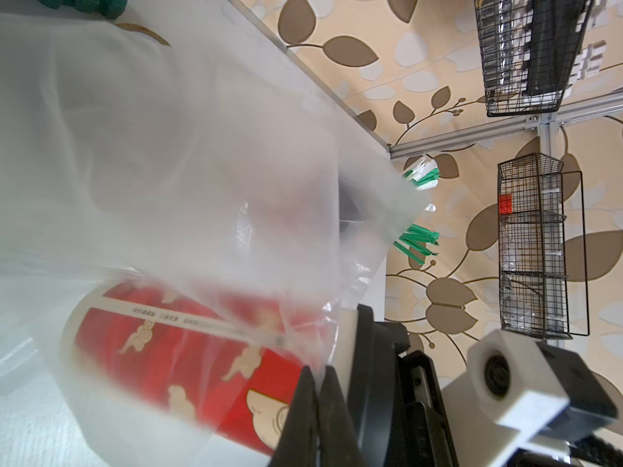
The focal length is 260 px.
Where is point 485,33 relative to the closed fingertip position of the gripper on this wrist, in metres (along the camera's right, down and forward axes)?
(0.197, -0.264, 0.195)

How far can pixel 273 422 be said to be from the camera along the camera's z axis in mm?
115

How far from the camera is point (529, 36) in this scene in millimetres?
282

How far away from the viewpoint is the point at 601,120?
583 millimetres

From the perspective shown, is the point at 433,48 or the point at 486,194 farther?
the point at 486,194

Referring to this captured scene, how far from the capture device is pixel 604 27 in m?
0.421

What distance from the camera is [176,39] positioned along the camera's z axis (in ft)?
1.136

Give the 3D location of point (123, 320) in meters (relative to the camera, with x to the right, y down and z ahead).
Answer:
(-0.112, 0.049, 0.159)

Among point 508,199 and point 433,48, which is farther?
point 508,199

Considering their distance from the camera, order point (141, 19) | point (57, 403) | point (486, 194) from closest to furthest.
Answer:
point (57, 403)
point (141, 19)
point (486, 194)

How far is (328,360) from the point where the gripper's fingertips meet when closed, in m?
0.007

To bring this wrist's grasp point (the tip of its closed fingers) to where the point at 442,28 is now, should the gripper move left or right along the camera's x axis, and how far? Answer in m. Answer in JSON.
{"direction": "right", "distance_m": 0.231}

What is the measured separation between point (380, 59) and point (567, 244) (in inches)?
23.10

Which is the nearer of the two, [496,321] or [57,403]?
[57,403]

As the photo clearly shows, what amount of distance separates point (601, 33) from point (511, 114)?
0.255m

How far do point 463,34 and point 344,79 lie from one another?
242mm

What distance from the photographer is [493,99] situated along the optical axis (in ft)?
1.216

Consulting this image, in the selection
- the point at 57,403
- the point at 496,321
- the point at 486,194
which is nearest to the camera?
the point at 57,403

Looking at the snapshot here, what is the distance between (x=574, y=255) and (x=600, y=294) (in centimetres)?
8.9

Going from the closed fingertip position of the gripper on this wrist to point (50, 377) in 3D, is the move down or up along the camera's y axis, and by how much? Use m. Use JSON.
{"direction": "down", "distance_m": 0.077}

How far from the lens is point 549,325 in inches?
21.89

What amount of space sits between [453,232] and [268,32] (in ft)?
2.220

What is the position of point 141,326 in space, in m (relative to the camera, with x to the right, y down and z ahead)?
(-0.098, 0.050, 0.154)

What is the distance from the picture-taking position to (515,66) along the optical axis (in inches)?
12.42

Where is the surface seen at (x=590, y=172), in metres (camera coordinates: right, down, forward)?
(0.652, -0.133, 0.585)

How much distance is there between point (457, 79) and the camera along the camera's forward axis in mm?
567

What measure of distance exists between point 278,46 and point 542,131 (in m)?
0.670
